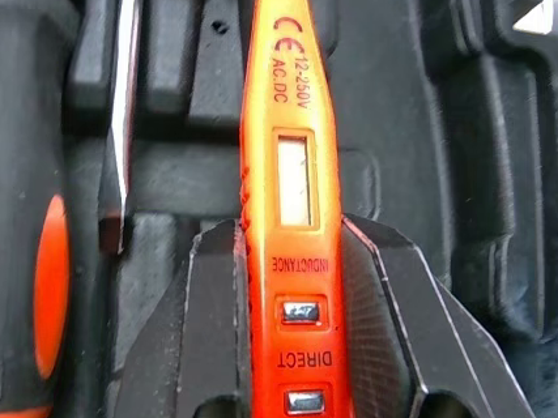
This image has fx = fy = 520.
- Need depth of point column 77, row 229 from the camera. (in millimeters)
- I'd say 108 mm.
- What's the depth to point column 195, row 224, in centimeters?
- Somewhere near 11.4 cm.
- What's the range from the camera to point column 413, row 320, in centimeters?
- Approximately 6.5 cm.
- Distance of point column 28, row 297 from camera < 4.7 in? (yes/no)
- yes
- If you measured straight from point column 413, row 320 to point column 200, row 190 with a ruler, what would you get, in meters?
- Around 0.066 m, point to point.
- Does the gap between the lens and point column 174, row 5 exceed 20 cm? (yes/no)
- no
